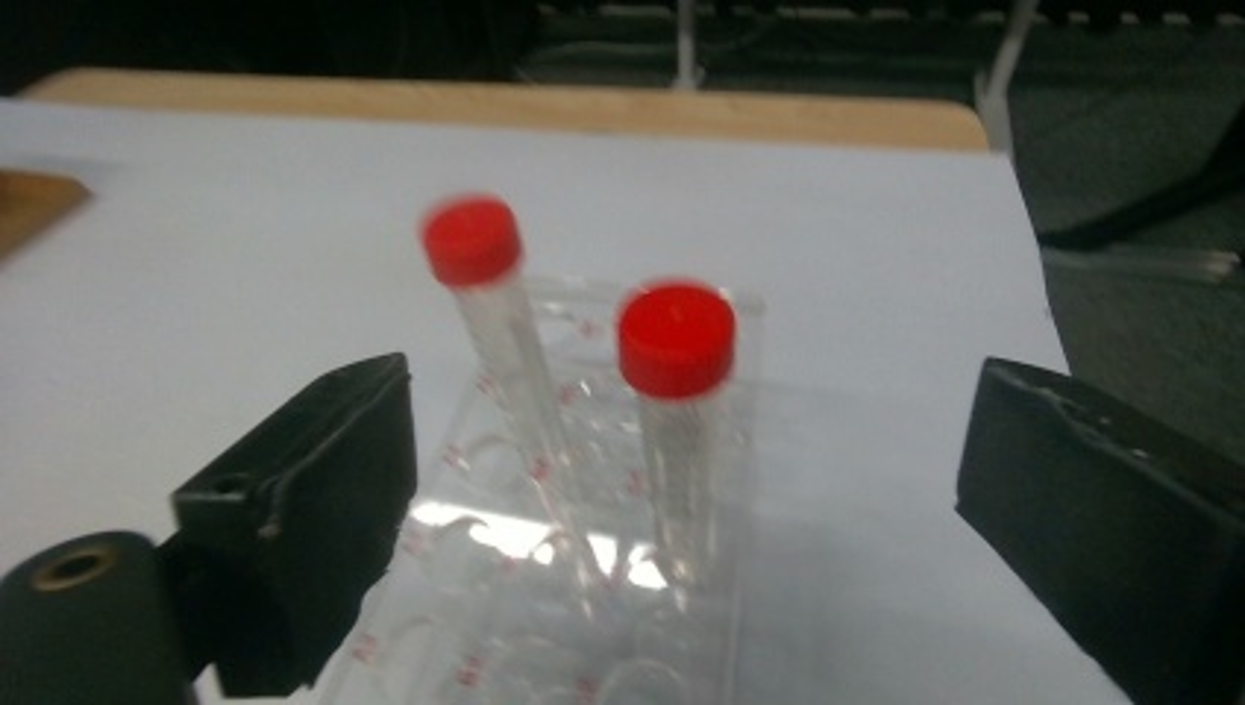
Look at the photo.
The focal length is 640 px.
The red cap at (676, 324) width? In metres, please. 0.019 m
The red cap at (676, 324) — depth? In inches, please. 4.3 in
